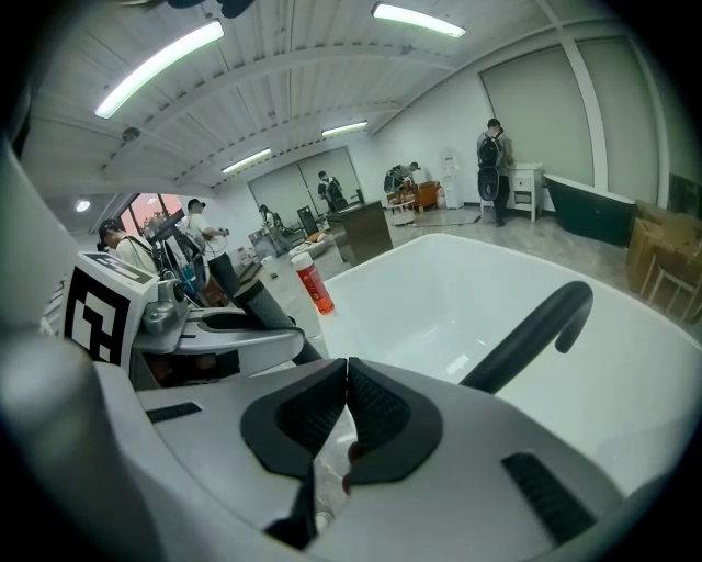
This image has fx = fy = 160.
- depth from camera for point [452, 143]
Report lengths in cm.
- 249.9 cm
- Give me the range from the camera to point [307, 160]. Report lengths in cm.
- 437.8 cm
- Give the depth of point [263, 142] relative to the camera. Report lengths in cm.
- 286.2 cm
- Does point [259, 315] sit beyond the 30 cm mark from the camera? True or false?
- false
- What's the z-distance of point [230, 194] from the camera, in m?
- 4.140 m
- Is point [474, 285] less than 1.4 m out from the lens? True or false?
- true
